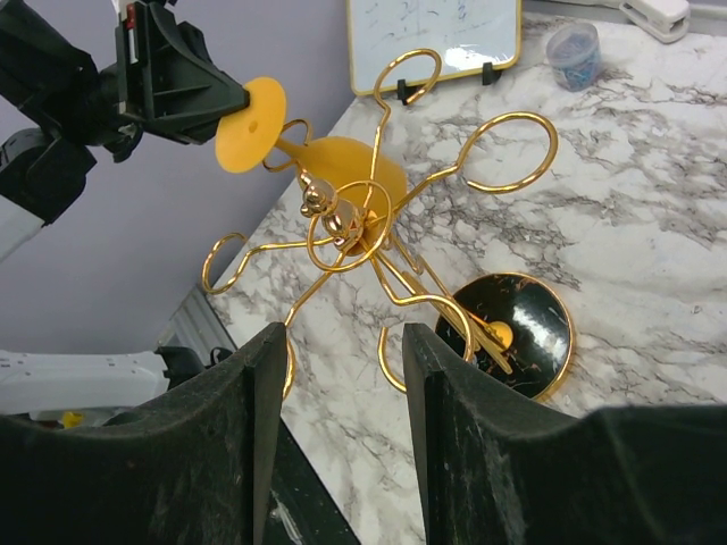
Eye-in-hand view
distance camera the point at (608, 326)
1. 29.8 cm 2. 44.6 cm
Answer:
2.
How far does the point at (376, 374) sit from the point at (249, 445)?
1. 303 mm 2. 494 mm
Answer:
2.
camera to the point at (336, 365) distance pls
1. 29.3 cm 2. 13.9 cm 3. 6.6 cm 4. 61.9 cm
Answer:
4.
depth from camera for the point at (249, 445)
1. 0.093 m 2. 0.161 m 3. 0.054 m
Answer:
1.
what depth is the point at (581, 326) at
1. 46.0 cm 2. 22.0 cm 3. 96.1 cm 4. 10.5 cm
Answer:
1.
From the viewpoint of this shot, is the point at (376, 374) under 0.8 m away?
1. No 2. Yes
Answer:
2.
